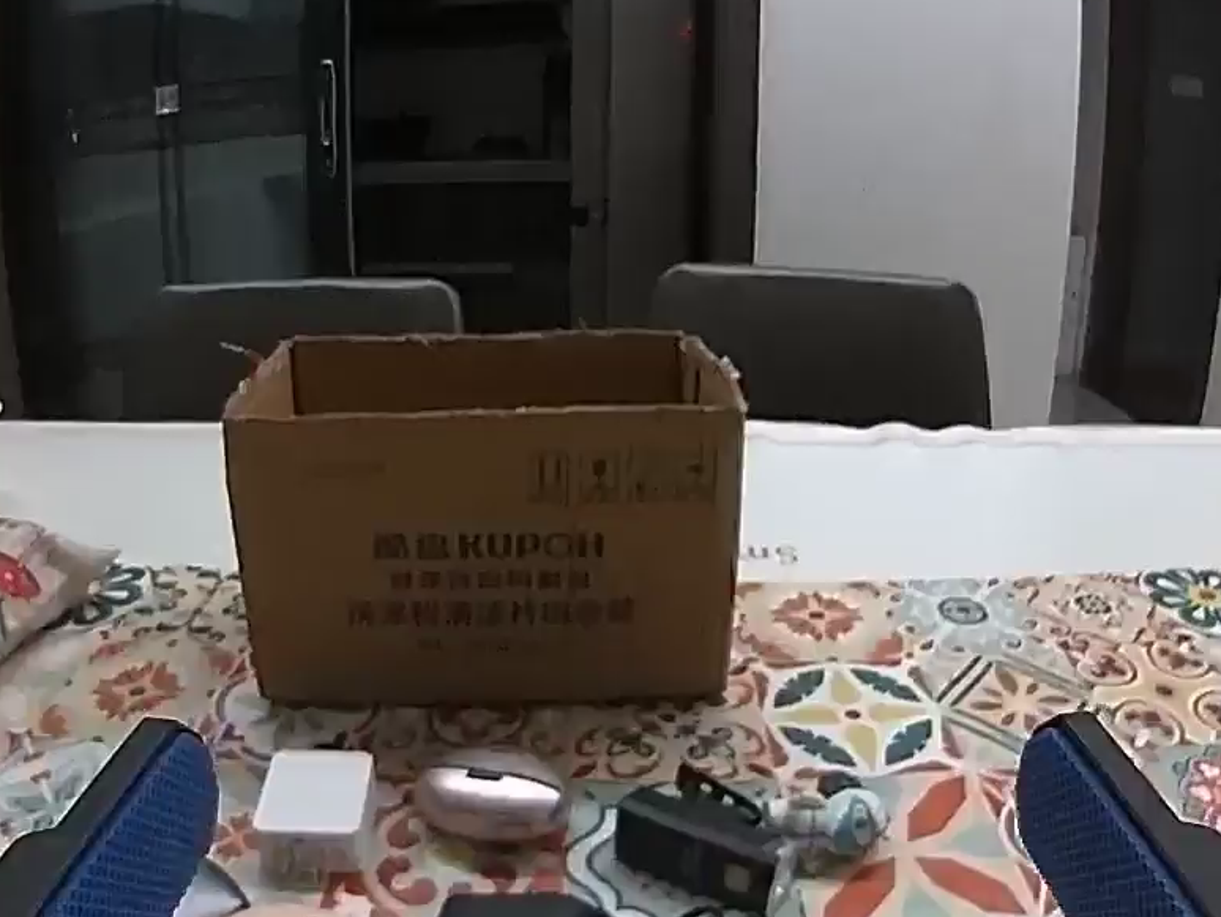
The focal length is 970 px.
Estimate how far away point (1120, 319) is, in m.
3.418
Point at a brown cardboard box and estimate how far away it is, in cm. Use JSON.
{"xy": [470, 515], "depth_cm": 41.0}
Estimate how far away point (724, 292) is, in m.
1.026
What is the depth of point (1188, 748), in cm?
40.3
